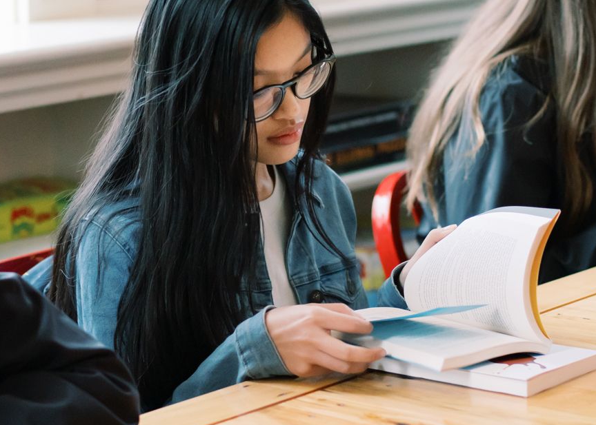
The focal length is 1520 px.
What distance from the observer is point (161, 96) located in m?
1.57

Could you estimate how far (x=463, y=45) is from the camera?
87.8 inches

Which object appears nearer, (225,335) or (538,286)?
(225,335)

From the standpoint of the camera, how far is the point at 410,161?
7.35 feet

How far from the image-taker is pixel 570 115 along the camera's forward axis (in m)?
2.10

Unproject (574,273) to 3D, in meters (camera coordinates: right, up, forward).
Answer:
(0.36, -0.08, 1.99)

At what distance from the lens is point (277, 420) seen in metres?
1.35

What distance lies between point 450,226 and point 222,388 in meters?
0.36

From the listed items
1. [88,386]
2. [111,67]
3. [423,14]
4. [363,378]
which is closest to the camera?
[88,386]

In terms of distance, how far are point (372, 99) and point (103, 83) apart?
1.04 meters

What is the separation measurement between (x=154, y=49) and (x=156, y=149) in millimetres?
105

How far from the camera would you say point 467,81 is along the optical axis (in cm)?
213

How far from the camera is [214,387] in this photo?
58.9 inches

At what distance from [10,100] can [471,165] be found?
32.5 inches

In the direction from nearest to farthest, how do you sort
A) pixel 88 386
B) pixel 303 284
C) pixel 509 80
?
1. pixel 88 386
2. pixel 303 284
3. pixel 509 80

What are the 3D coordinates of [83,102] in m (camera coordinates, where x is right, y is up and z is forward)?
(-0.40, 0.21, 2.86)

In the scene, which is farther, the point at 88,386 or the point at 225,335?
the point at 225,335

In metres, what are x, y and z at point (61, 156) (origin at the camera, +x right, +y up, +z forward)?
(-0.45, 0.11, 2.92)

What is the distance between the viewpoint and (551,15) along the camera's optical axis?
7.07ft

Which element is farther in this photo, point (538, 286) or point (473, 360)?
point (538, 286)

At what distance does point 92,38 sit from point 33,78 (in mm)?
138

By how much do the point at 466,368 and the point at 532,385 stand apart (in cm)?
7

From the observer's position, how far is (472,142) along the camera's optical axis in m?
2.09
